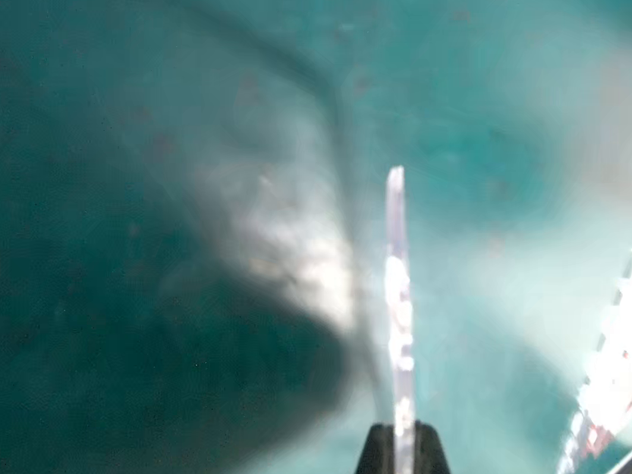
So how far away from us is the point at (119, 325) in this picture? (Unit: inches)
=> 2.7 inches
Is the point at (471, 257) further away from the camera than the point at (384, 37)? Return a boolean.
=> true
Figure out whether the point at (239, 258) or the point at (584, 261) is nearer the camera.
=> the point at (239, 258)
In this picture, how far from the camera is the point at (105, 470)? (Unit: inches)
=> 3.0 inches
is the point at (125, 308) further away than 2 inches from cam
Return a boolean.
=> true
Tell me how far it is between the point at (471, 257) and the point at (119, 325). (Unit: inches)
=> 3.1 inches
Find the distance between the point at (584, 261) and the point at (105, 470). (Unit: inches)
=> 6.2 inches
